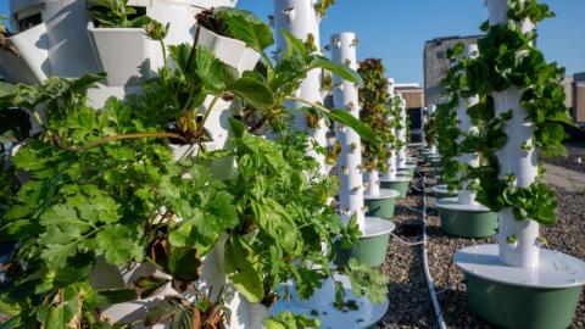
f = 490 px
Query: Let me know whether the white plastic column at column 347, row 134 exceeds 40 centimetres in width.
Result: no
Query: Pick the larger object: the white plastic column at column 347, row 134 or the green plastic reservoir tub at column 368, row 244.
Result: the white plastic column
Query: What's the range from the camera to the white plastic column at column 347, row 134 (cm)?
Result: 440 centimetres
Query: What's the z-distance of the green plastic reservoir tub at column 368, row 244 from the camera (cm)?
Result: 433 centimetres
